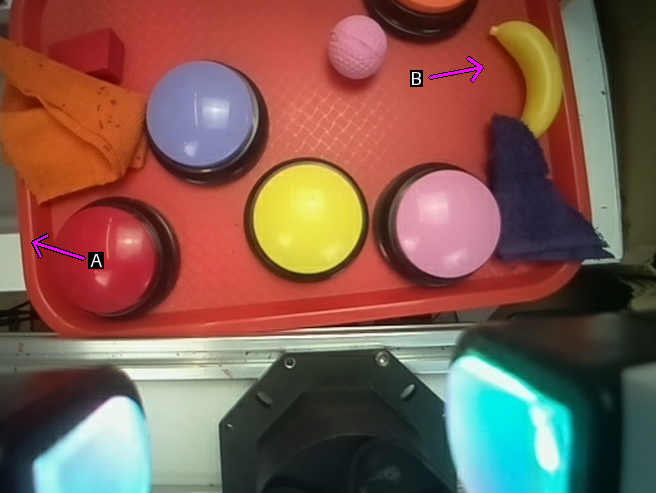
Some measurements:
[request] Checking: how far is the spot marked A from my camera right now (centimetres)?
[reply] 28.3
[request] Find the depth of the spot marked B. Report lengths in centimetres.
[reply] 31.2
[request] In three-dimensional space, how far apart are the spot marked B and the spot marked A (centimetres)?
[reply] 35.8
